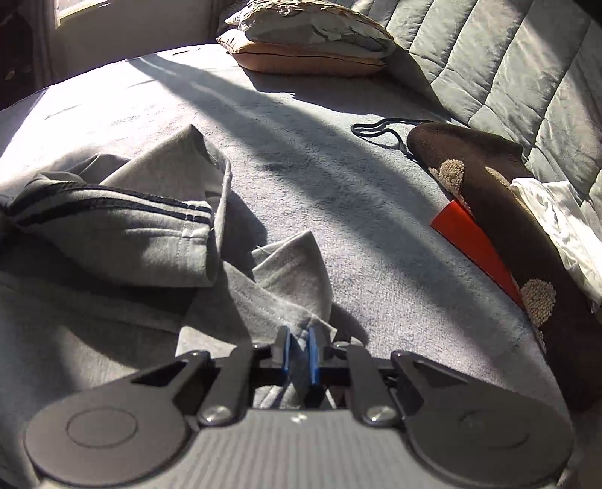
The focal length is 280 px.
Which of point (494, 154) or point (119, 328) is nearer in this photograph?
point (119, 328)

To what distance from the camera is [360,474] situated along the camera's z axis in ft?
0.127

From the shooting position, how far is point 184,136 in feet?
0.823

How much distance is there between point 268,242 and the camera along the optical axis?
0.235 metres

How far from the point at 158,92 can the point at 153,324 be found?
60.6 centimetres

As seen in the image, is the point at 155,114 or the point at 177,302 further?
the point at 155,114

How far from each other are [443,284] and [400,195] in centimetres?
12.3

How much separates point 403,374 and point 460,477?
0.043 meters

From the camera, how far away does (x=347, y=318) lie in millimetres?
196

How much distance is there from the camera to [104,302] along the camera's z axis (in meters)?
0.160

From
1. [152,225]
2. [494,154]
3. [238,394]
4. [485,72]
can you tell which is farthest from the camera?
[485,72]

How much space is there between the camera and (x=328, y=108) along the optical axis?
0.448 metres

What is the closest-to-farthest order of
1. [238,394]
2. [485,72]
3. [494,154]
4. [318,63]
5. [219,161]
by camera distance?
1. [238,394]
2. [219,161]
3. [494,154]
4. [485,72]
5. [318,63]

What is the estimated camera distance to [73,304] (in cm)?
15.4

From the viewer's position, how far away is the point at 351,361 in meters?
0.085

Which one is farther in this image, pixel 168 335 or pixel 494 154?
pixel 494 154

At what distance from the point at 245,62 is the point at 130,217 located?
0.610m

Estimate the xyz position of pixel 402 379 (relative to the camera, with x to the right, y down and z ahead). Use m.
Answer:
(0.031, 0.034, 0.075)

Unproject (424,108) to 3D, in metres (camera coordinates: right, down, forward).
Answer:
(0.279, -0.348, 0.510)

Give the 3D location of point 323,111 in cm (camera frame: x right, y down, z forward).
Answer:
(4.1, -26.4, 43.3)

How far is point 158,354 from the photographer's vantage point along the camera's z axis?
147mm

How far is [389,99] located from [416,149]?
0.292m

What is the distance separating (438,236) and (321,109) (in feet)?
1.045
